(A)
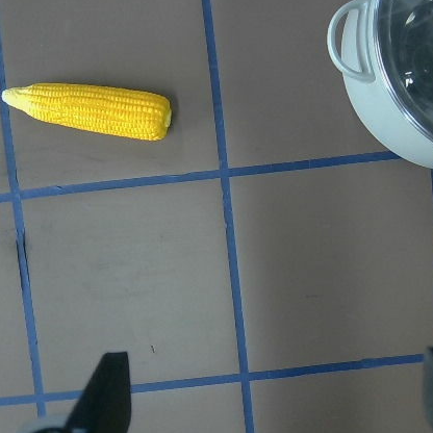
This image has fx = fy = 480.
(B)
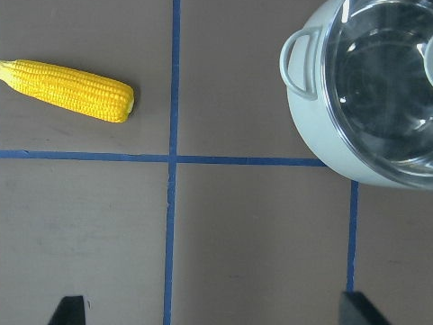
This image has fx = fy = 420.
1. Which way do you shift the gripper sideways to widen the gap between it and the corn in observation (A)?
right
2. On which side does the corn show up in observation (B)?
left
